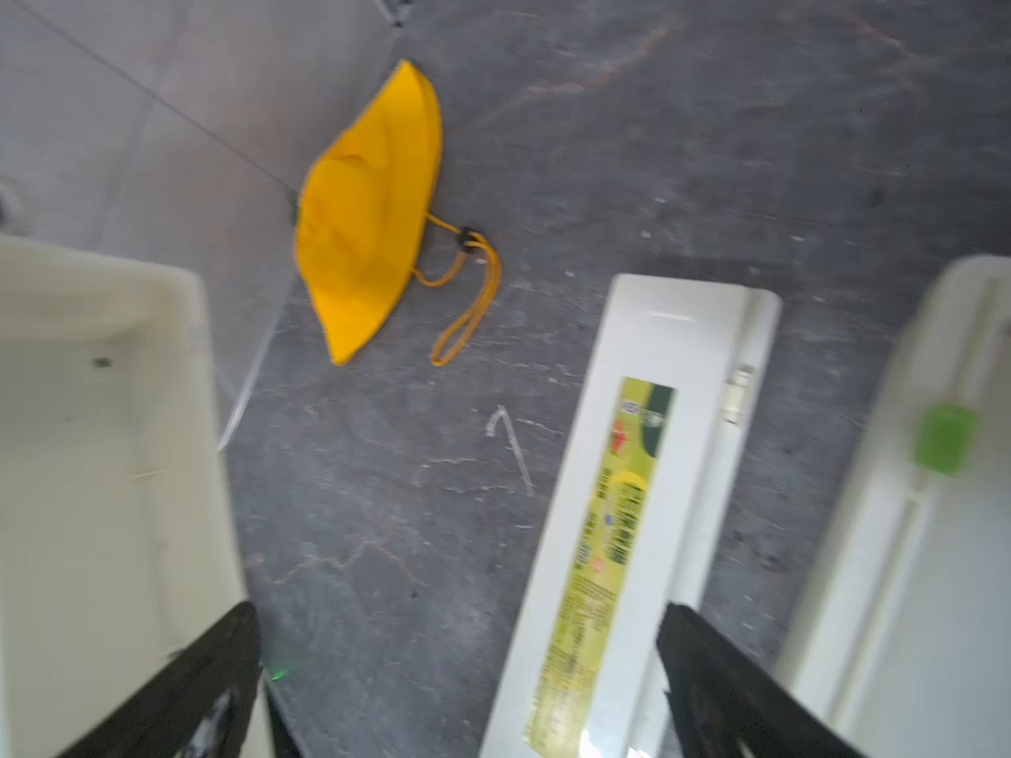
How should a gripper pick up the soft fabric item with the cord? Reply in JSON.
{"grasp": "pinch a fold of the fabric", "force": "gentle", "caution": "keep the loose cord from snagging on anything nearby"}
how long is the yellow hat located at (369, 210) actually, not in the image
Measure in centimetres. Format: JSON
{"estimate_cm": 29.8}
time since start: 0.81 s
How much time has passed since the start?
0.81 s have passed since the start.
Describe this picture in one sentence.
A gripper's dark fingers reach over a grey marbled surface holding a yellow-orange fabric item with a cord, a long white box with a yellow-green label, and white plastic containers on either side.
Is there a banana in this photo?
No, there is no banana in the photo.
